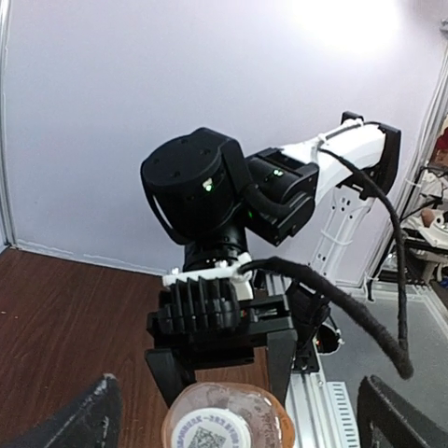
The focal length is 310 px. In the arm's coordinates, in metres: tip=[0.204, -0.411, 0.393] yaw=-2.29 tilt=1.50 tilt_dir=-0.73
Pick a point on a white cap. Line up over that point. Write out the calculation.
White cap: at (216, 425)
Going straight down, the gripper lands at: (228, 429)
Gap right in the picture ≈ -0.005 m
Gap up in the picture ≈ 0.001 m
Picture right, in the arm's axes = (cos(yaw), sin(yaw)) = (cos(-2.29), sin(-2.29)) = (-0.659, -0.752)
Picture up, in the arm's axes = (-sin(yaw), cos(yaw)) = (0.752, -0.659)
Move = gap right * picture right + gap up * picture up = -0.005 * (-0.659, -0.752) + 0.001 * (0.752, -0.659) = (0.004, 0.003) m
Goal = tip + move = (0.204, -0.411) + (0.004, 0.003) = (0.208, -0.408) m
Length of the move = sqrt(0.004^2 + 0.003^2) = 0.005 m
Lined up before moving (within 0.02 m)? 0.005 < 0.02, so yes
